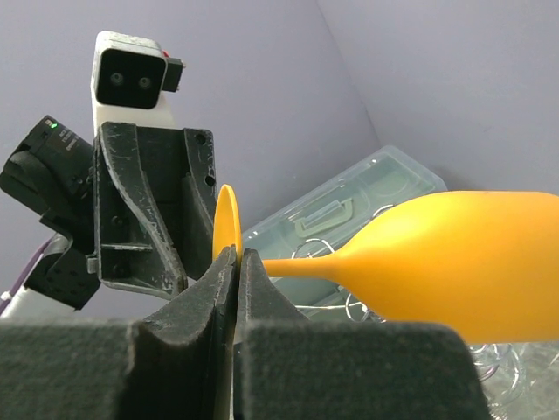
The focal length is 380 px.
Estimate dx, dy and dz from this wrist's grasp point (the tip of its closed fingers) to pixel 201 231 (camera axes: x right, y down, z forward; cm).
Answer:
(-3.0, -0.6, 7.0)

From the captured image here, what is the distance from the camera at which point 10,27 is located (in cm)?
57.4

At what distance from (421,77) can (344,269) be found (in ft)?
2.115

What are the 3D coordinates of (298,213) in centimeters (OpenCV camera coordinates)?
(3.6, 0.8, 77.2)

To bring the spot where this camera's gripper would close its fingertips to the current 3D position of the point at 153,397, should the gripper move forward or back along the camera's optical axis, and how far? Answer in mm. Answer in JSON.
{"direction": "back", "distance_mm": 110}

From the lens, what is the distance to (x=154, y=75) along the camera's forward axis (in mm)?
249

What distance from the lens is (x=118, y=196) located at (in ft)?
0.749

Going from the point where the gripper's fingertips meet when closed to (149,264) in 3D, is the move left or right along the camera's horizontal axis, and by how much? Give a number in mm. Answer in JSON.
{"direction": "left", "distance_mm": 58}

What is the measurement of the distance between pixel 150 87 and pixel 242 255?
0.173 meters

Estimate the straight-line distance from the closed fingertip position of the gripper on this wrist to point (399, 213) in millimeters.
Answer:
84

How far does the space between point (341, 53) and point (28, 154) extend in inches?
29.27

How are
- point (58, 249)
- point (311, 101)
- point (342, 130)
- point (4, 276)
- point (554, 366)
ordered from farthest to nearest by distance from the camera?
point (342, 130) → point (311, 101) → point (4, 276) → point (554, 366) → point (58, 249)

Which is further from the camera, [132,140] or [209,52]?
[209,52]

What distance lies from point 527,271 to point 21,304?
397mm

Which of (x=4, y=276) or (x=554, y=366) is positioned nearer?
(x=554, y=366)

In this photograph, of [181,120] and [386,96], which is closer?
[181,120]

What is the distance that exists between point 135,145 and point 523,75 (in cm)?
56.4

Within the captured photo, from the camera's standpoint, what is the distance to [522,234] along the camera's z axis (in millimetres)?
173

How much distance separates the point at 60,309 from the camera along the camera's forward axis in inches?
13.76

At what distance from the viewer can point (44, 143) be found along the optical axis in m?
0.276

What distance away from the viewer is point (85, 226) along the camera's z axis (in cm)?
31.1

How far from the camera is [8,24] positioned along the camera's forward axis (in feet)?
1.874

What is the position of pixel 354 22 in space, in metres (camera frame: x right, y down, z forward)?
(0.146, -0.370, 0.755)

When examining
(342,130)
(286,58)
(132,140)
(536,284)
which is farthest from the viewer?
(342,130)

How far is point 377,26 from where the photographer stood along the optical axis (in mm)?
714

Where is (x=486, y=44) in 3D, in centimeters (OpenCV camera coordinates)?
(30.1, -24.1, 56.6)

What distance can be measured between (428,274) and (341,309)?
565 mm
